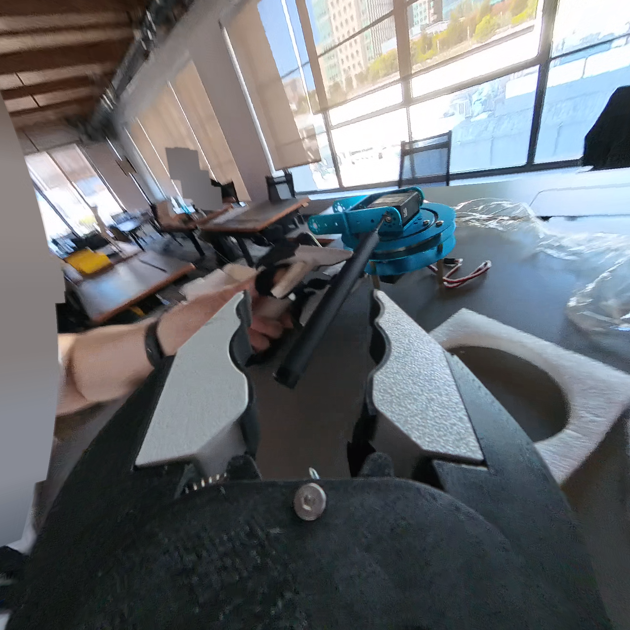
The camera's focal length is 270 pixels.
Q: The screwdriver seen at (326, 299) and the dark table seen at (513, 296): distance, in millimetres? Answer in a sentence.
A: The distance separating the screwdriver seen at (326, 299) and the dark table seen at (513, 296) is roughly 197 millimetres.
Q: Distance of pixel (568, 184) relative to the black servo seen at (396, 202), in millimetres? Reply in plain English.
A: Straight-line distance, the black servo seen at (396, 202) to pixel (568, 184): 347 millimetres.
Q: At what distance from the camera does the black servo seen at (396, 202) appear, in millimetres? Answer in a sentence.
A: The photo places the black servo seen at (396, 202) at a depth of 281 millimetres.
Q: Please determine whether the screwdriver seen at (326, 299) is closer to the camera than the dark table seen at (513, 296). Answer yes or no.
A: Yes.
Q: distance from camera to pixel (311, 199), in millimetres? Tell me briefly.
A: Along the camera's viewing axis, pixel (311, 199) is 4616 millimetres out.
